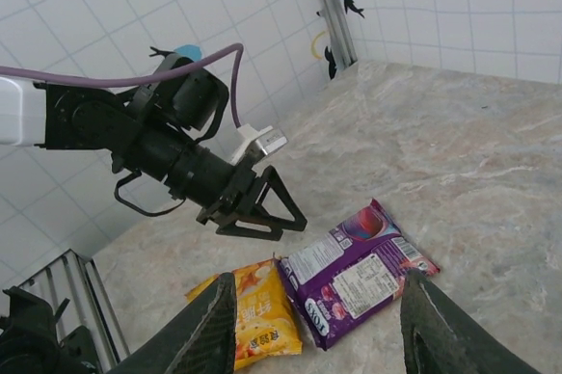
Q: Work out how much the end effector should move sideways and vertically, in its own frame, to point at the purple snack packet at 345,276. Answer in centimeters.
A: Go 3.2 cm to the right and 23.1 cm down.
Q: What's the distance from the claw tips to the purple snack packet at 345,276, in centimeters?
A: Estimated at 33.9 cm.
